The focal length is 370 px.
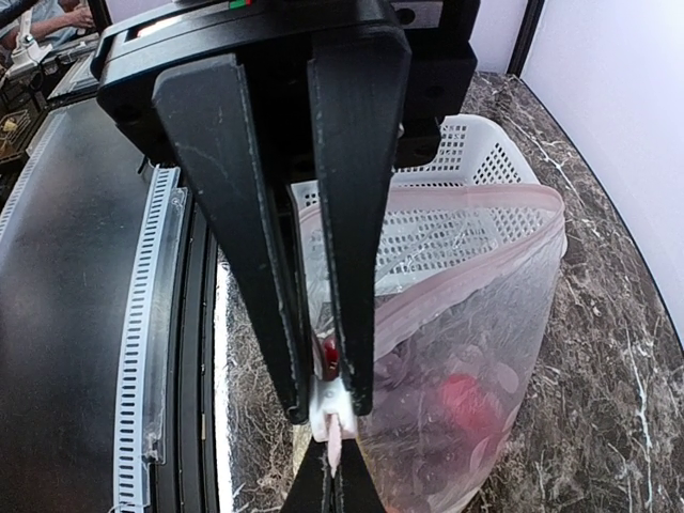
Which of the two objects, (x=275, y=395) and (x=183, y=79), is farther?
(x=275, y=395)

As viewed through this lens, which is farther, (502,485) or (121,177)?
(121,177)

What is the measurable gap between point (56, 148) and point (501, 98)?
1008 millimetres

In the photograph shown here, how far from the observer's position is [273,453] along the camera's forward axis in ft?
1.145

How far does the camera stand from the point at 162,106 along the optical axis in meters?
0.063

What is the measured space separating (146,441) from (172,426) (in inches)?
1.42

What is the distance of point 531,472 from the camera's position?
328 millimetres

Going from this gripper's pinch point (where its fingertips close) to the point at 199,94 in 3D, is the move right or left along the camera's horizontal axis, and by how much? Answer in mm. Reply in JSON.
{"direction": "left", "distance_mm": 26}

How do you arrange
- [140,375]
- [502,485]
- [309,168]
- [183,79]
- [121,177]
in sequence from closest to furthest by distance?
[183,79], [309,168], [502,485], [140,375], [121,177]

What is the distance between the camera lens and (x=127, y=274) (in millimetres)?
461

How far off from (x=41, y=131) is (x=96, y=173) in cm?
33.1

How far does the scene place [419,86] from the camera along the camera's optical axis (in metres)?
0.093

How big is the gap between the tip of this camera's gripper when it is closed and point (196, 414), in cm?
33.9

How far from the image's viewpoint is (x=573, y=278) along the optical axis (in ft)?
1.538

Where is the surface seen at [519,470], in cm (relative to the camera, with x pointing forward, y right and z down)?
(33.1, 21.4, 24.3)

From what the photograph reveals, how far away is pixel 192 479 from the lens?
327 mm

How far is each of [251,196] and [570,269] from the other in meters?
0.558

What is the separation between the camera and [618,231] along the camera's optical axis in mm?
521

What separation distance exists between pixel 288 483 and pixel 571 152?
770mm

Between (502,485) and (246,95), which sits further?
(502,485)

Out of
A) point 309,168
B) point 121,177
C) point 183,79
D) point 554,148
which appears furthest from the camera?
point 554,148

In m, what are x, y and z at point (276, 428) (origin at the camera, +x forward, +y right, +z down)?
(0.365, -0.060, 0.185)

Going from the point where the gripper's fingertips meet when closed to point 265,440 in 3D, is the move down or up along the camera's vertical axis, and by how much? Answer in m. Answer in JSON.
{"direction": "down", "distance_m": 0.145}

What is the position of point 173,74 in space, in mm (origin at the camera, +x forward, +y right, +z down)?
(62, -32, -36)

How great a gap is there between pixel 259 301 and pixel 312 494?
41 mm

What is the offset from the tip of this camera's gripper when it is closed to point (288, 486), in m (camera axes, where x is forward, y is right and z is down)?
(0.236, -0.046, 0.187)

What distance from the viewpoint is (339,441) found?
0.076 m
